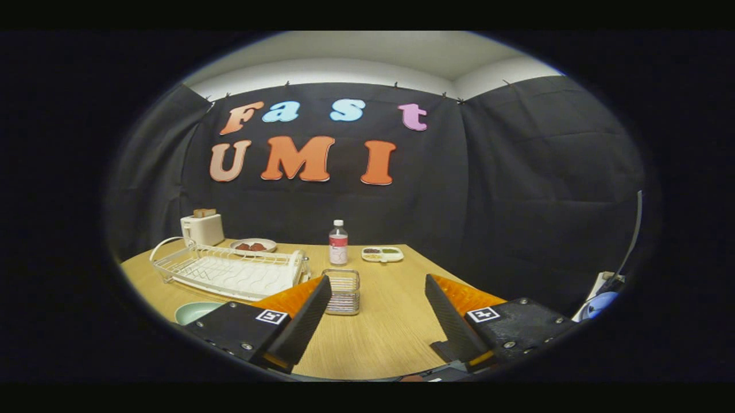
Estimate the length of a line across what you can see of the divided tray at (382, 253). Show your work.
Actual span ≈ 16.3 cm
Edge pixels: (361, 254), (403, 254)
Span in pixels = 403 - 361 = 42 px
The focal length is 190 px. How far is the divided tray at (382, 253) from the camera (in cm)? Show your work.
Depth = focal length · actual span / span in pixels = 190 · 16.3 / 42 = 73.7 cm
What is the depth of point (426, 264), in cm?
65.0
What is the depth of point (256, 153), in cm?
77.1
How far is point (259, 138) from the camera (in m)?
0.767
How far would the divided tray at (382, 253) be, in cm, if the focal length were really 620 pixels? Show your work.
Depth = focal length · actual span / span in pixels = 620 · 16.3 / 42 = 240.6 cm
